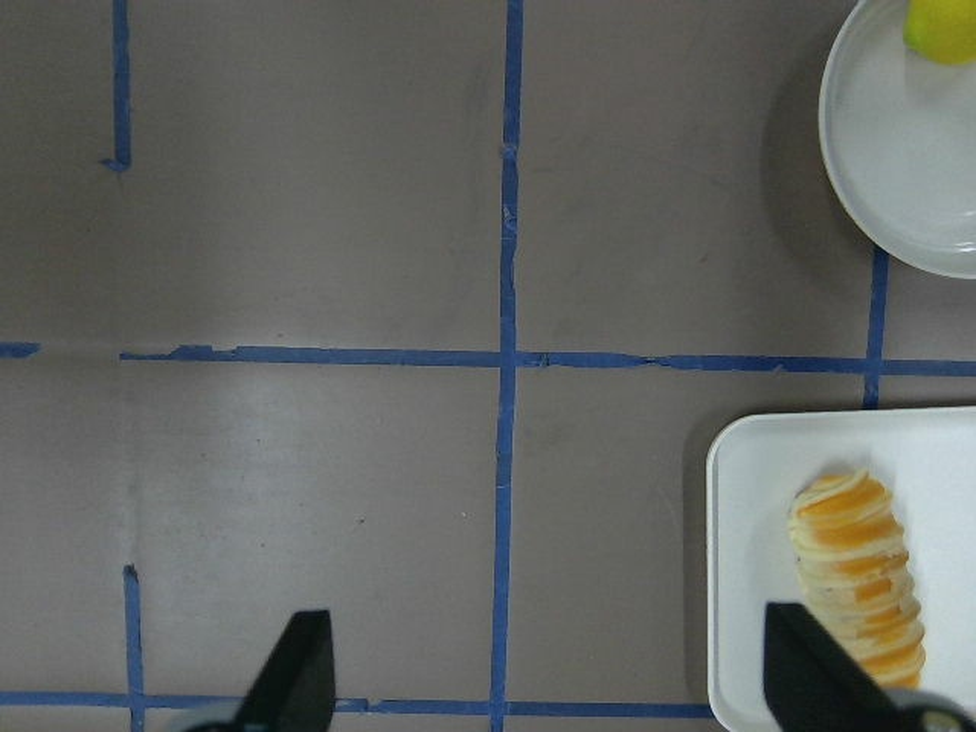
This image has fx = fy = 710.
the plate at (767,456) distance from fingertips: 34.9 cm
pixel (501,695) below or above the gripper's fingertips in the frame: below
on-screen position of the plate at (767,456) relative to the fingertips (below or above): above
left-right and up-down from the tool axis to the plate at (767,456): right by 16.9 cm / down by 3.5 cm
